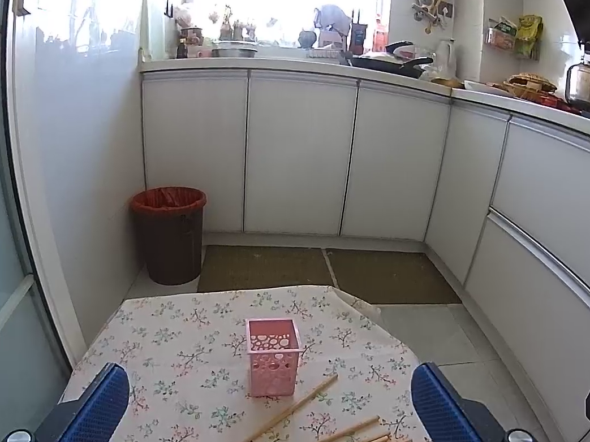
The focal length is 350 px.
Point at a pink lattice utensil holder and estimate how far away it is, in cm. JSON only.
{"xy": [267, 374], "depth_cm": 49.6}
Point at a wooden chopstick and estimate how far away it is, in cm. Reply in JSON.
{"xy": [333, 376], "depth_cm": 55.9}
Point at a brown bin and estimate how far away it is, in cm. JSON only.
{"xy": [166, 213], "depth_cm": 106.9}
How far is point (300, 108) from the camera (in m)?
1.179
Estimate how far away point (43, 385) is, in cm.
45.7
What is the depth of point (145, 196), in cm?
119.6
